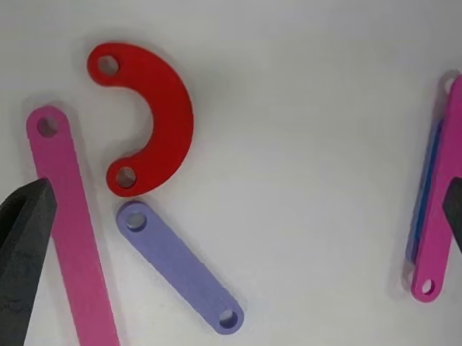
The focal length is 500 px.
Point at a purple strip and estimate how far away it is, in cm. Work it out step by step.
Position in the image: (180, 265)
Edge pixels: (166, 280), (194, 254)
Size in the image = sqrt((194 - 166)**2 + (280 - 254)**2) = 38 px
True size ~ 1.9 cm
Distance from the camera = focal length * true size / size in the image = 500 * 1.9 / 38 = 25.0 cm
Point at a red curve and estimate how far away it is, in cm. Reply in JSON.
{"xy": [161, 122], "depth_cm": 23.1}
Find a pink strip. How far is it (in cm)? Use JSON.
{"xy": [73, 238], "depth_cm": 22.8}
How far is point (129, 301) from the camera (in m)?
0.25
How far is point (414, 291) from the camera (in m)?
0.29
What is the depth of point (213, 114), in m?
0.24
